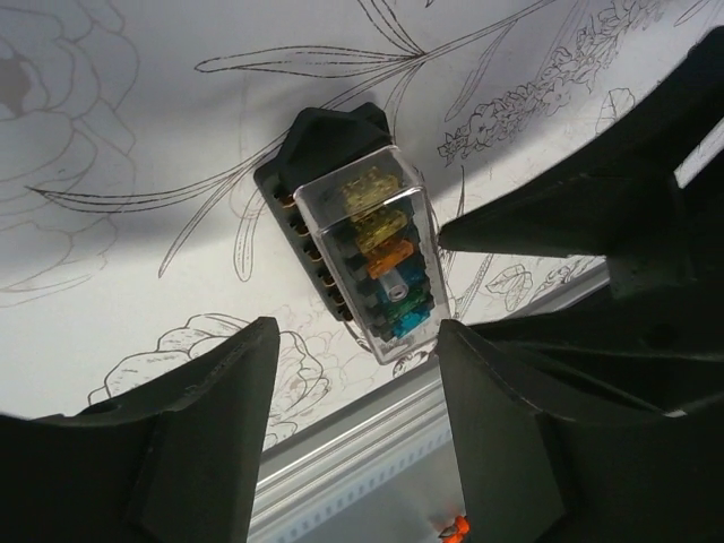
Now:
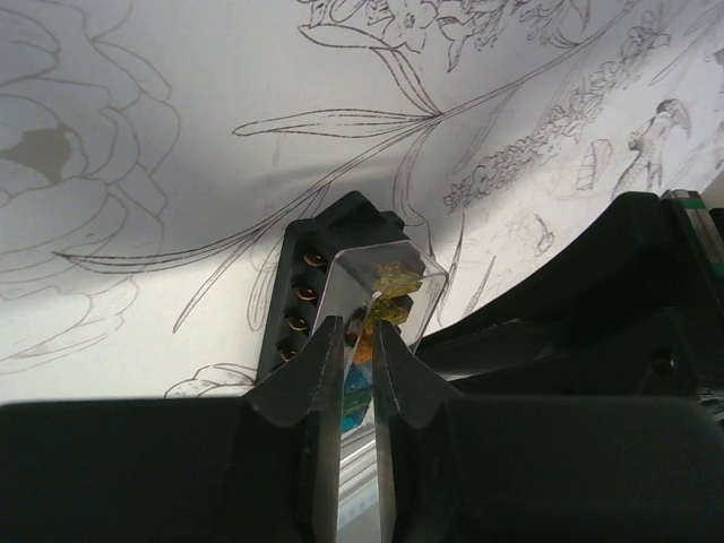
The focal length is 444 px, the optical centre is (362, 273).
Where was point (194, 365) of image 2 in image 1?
[184, 313]
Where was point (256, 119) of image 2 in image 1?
[218, 54]
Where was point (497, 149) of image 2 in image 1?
[494, 96]
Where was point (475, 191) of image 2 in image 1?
[474, 142]
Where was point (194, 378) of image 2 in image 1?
[186, 326]
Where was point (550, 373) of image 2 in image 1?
moved
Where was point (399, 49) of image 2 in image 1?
out of view
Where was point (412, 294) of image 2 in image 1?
moved
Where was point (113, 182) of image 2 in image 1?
[78, 117]
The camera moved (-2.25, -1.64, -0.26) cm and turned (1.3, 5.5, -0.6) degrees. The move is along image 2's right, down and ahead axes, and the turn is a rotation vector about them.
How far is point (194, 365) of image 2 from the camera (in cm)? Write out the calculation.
In image 1: (184, 313)
Lens distortion: small
With the camera's turn undone = (184, 313) rotated by (-1.3, -5.5, 0.6) degrees = (131, 323)
Shift in x = 131 − 194 = -63 px
Pixels from centre = 131 − 362 = -231 px
Depth = (focal length × move right − pixels from centre × move ahead) / shift = (444 × (-2.25) − (-231) × (-0.26)) / (-63) = (-999 − 60.06) / (-63) = -1059.06 / (-63) = 16.8 cm
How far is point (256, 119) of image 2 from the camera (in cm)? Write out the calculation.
In image 1: (218, 54)
Lens distortion: small
With the camera's turn undone = (218, 54) rotated by (-1.3, -5.5, 0.6) degrees = (174, 57)
Shift in x = 174 − 256 = -82 px
Pixels from centre = 174 − 362 = -188 px
Depth = (focal length × move right − pixels from centre × move ahead) / shift = (444 × (-2.25) − (-188) × (-0.26)) / (-82) = (-999 − 48.88) / (-82) = -1047.88 / (-82) = 12.8 cm
